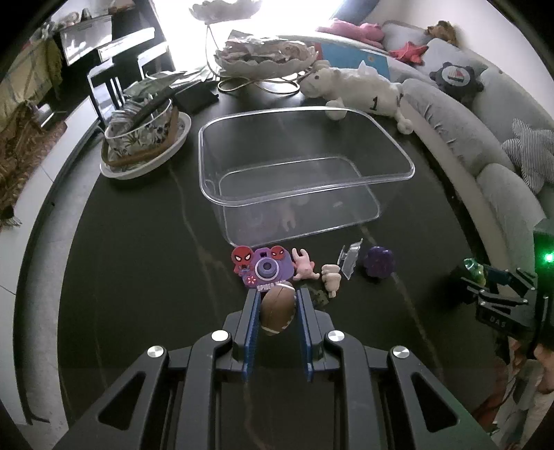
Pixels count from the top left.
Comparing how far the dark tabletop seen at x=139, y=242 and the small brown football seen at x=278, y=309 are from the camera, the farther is the dark tabletop.
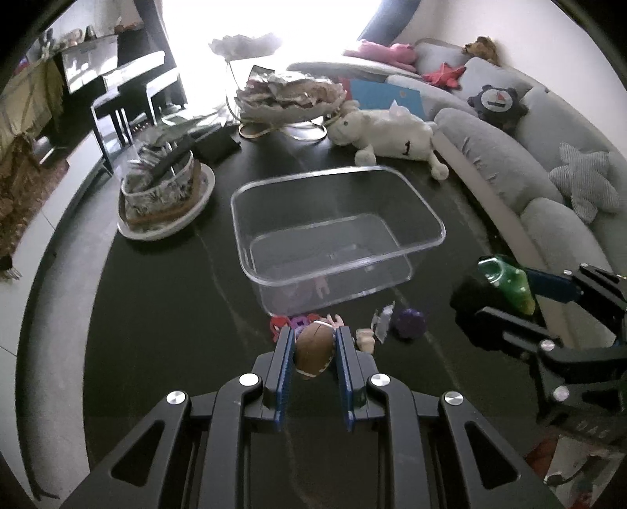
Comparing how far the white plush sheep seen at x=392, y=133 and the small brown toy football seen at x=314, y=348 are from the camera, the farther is the white plush sheep.
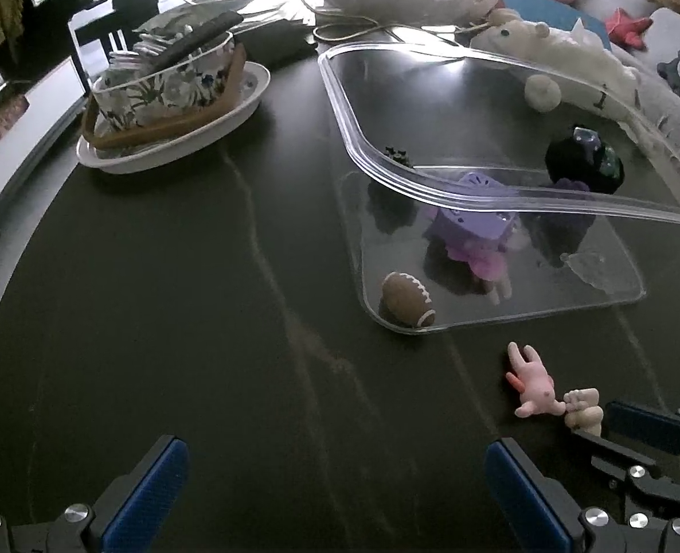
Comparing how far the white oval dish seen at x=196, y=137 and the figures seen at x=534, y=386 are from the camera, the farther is the white oval dish.
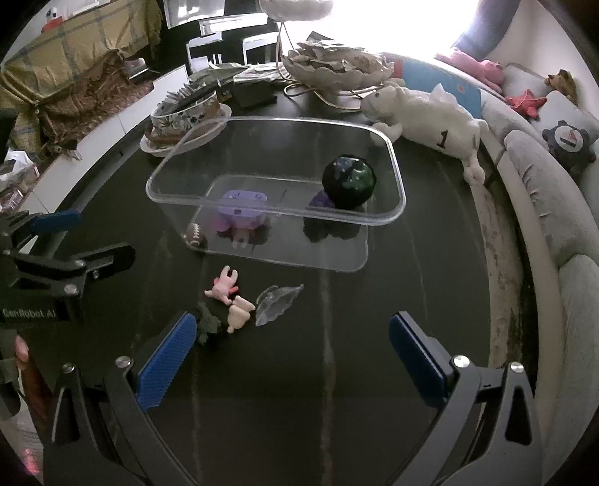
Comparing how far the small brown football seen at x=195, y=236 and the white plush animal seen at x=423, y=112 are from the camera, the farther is the white plush animal.
